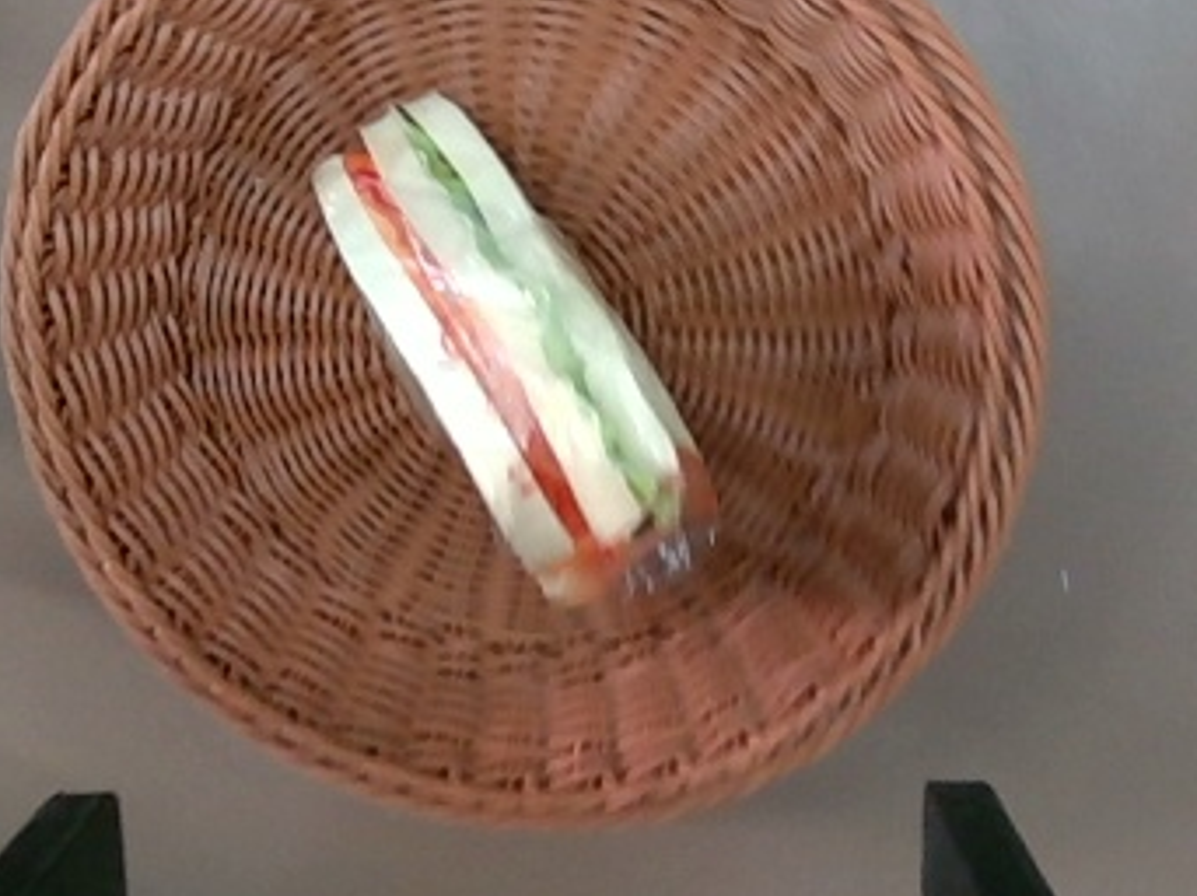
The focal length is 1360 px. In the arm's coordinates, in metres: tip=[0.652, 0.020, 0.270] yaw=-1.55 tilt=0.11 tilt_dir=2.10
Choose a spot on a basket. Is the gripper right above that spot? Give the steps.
Basket: pixel (750, 124)
Going straight down, the gripper lands at: (629, 371)
Gap right in the picture ≈ 0.029 m
Gap up in the picture ≈ 0.052 m
Picture right, in the arm's axes = (cos(yaw), sin(yaw)) = (cos(-1.55), sin(-1.55)) = (0.021, -1.000)
Picture up, in the arm's axes = (-sin(yaw), cos(yaw)) = (1.000, 0.021)
Move = gap right × picture right + gap up × picture up = 0.029 × (0.021, -1.000) + 0.052 × (1.000, 0.021) = (0.053, -0.028) m
New position = tip + move = (0.652, 0.020) + (0.053, -0.028) = (0.705, -0.008) m
Distance to move = √(0.053² + (-0.028)²) = 0.060 m
Lined up (within 0.02 m)? 0.060 ≥ 0.02, so no
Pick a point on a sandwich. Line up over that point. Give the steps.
Sandwich: pixel (547, 397)
Going straight down, the gripper lands at: (629, 371)
Gap right in the picture ≈ -0.019 m
Gap up in the picture ≈ -0.005 m
Picture right, in the arm's axes = (cos(yaw), sin(yaw)) = (cos(-1.55), sin(-1.55)) = (0.021, -1.000)
Picture up, in the arm's axes = (-sin(yaw), cos(yaw)) = (1.000, 0.021)
Move = gap right × picture right + gap up × picture up = -0.019 × (0.021, -1.000) + (-0.005) × (1.000, 0.021) = (-0.005, 0.019) m
New position = tip + move = (0.652, 0.020) + (-0.005, 0.019) = (0.647, 0.039) m
Distance to move = √((-0.005)² + 0.019²) = 0.01965 m
Already lined up (within 0.02 m)? 0.01965 < 0.02, so yes
